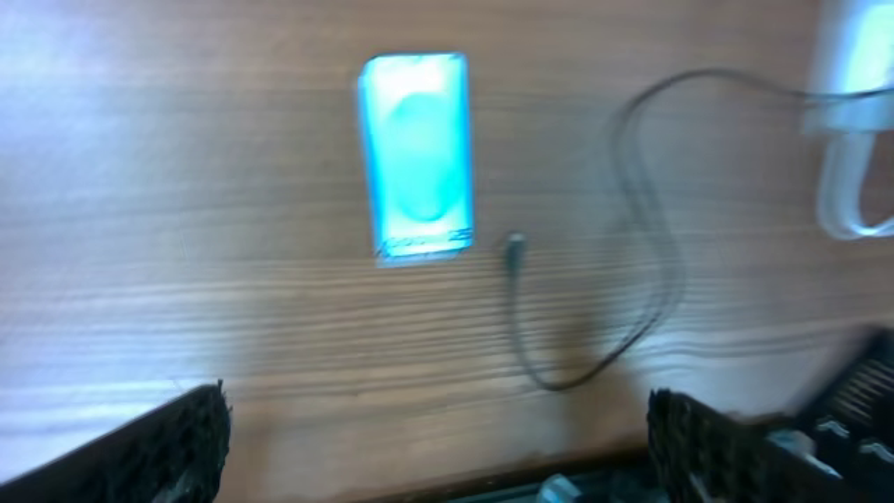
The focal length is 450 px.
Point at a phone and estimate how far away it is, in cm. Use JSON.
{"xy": [414, 84], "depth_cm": 32.0}
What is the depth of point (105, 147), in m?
0.290
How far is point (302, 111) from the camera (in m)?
0.312
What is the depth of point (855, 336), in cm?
49.9
